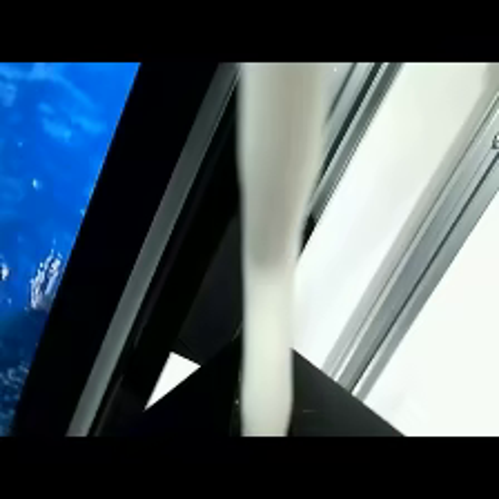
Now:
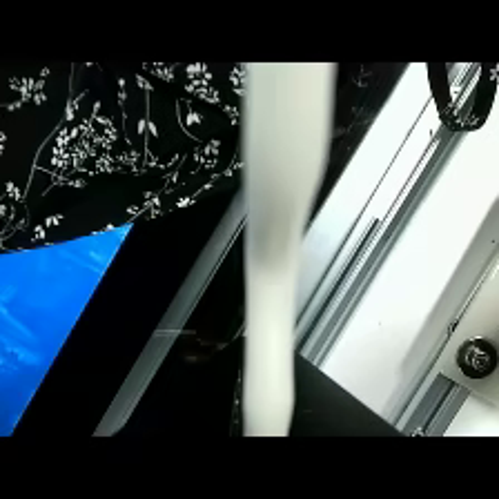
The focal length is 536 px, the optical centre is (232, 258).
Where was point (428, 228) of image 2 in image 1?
out of view
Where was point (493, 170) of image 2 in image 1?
out of view
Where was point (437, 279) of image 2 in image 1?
out of view
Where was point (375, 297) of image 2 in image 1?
out of view
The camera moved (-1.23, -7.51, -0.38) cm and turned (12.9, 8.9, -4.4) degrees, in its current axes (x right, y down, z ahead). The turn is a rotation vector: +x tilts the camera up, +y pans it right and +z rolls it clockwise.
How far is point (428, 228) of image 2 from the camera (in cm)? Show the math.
Same point in image 1: out of view, so can't triangulate
Estimated depth ≈ 26.8 cm
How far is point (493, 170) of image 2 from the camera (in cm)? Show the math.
Same point in image 1: out of view, so can't triangulate
Estimated depth ≈ 27.0 cm
